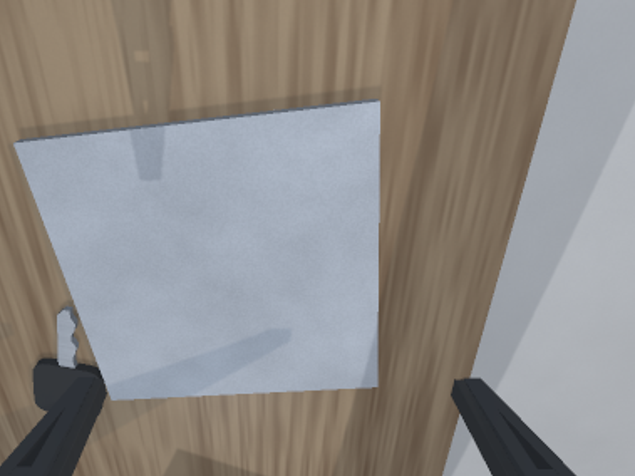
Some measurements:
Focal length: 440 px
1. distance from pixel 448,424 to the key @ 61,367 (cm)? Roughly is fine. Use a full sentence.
A straight line from pixel 448,424 to the key @ 61,367 would be 16 cm long.
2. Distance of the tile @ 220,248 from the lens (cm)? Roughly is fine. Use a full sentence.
The picture puts the tile @ 220,248 at a depth of 14 cm.
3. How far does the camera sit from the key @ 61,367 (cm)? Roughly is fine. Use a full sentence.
The key @ 61,367 is at a depth of 16 cm.
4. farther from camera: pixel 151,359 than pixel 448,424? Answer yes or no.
no
